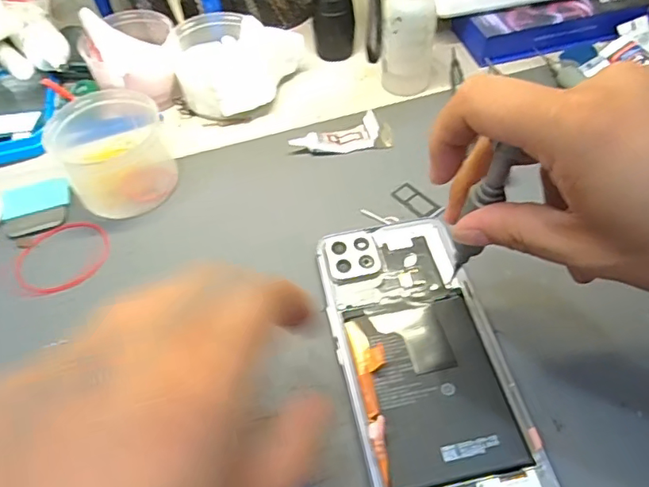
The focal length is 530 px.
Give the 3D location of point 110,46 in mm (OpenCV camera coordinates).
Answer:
(-153, -141, 380)

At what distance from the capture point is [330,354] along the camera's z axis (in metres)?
0.262

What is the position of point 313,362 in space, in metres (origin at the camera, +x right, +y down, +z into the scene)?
(-0.005, 0.059, 0.262)

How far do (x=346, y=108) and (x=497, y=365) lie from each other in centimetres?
21.7

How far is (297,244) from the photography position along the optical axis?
0.302 m

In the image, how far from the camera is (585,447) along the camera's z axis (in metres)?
0.230

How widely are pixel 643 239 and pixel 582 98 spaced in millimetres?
46

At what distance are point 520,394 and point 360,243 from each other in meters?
0.110

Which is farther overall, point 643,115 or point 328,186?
point 328,186

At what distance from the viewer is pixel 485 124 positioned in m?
0.180

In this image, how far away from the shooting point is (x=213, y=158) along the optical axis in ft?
1.149

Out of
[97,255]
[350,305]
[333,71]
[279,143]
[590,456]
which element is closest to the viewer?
[590,456]

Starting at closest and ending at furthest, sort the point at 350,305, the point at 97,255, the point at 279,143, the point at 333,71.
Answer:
the point at 350,305
the point at 97,255
the point at 279,143
the point at 333,71

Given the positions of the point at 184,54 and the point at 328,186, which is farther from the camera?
the point at 184,54

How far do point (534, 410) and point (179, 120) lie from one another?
29.2cm

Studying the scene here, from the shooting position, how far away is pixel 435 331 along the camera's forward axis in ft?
0.847

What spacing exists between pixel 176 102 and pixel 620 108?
0.314 metres

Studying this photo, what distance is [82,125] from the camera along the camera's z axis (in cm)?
36.1

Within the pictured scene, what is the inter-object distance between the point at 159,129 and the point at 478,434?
28.0cm

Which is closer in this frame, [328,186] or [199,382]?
[199,382]

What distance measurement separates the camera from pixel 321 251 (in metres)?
0.290

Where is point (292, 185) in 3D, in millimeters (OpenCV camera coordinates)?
(-20, -36, 330)

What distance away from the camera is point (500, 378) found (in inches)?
9.59
